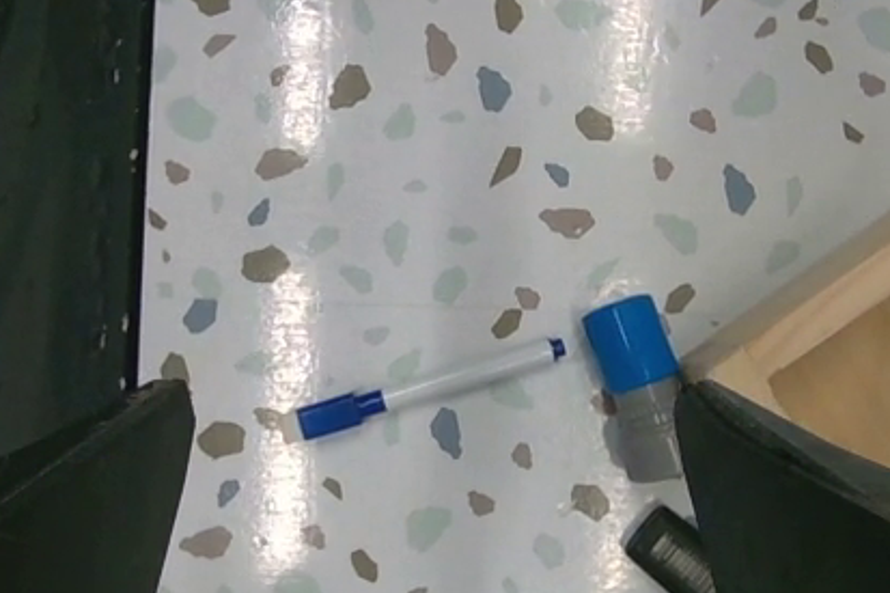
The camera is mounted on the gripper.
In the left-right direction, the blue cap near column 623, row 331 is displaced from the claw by 2.7 inches to the right.
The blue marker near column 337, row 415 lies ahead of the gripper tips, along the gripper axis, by 3.5 inches.
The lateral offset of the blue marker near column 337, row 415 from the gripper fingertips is 1.4 inches to the left.
